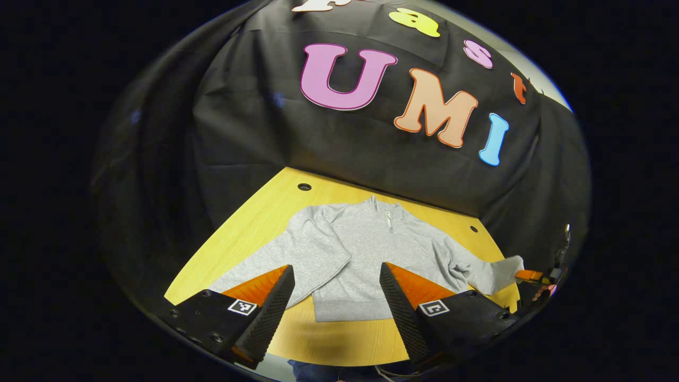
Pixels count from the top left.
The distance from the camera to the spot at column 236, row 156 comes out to 58.6 cm.
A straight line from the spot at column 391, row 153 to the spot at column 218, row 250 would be 64.8 cm long.
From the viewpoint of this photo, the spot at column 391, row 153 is 60.6 cm away.
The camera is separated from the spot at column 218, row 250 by 29.3 cm.
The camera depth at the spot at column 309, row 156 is 66.2 cm.
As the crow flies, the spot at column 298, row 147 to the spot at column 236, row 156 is 26.3 cm.
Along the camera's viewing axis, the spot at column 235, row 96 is 44.9 cm out.
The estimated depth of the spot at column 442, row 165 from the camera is 59.7 cm.
